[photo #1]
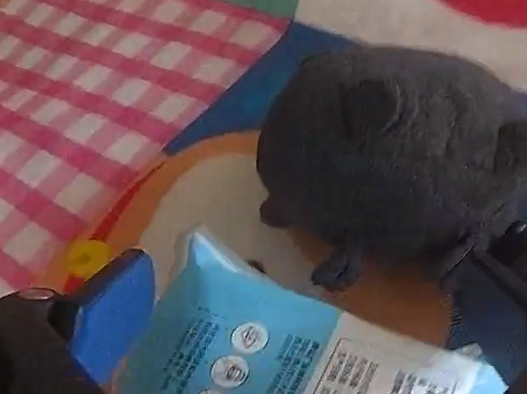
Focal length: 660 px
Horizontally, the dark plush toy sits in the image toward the right.
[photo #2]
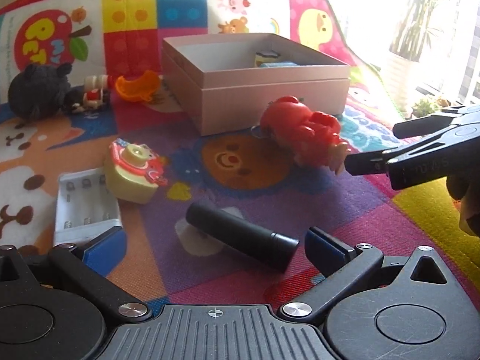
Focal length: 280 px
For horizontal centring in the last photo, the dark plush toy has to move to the right.
